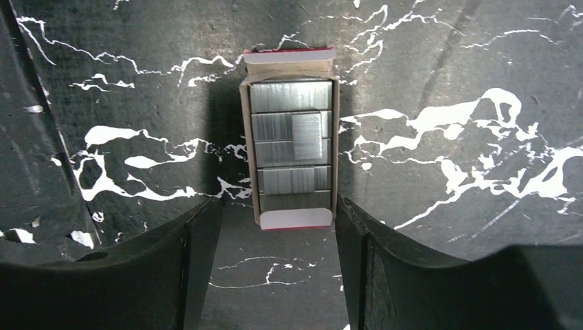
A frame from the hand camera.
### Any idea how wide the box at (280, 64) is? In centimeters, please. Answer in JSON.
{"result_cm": 3.8}

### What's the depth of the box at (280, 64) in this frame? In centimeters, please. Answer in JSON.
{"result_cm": 11.9}

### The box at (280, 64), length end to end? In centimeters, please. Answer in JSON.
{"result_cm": 7.8}

